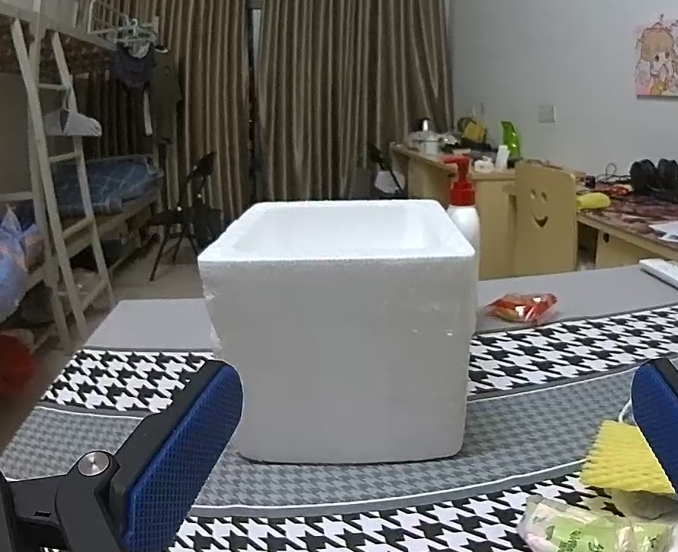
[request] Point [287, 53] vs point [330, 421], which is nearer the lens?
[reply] point [330, 421]
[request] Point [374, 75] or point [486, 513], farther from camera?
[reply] point [374, 75]
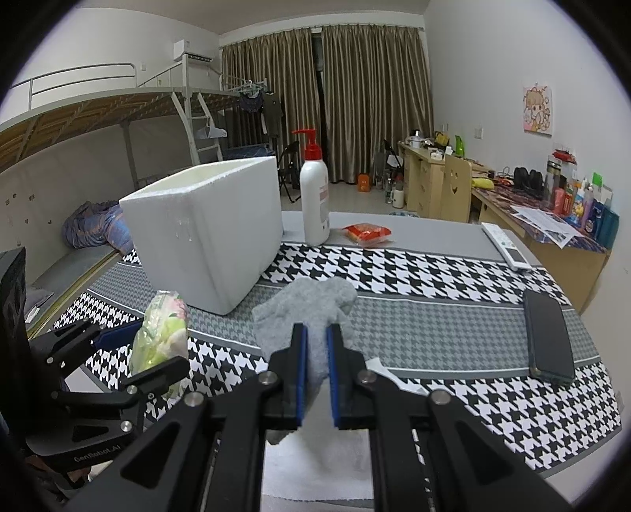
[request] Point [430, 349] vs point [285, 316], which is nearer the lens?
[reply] point [285, 316]
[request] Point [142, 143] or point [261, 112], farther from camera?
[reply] point [261, 112]
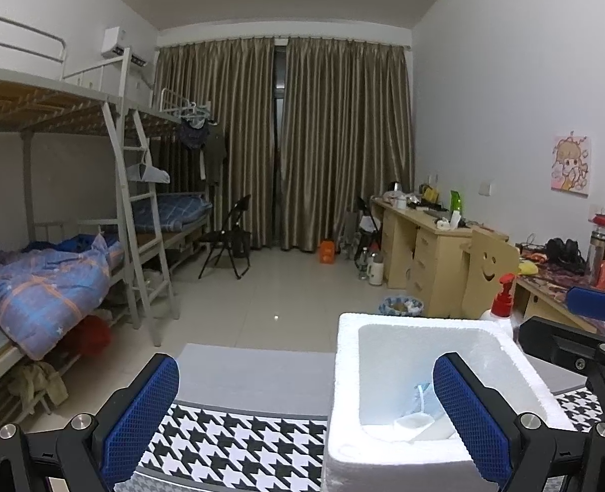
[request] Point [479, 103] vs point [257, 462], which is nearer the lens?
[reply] point [257, 462]
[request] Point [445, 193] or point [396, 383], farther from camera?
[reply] point [445, 193]
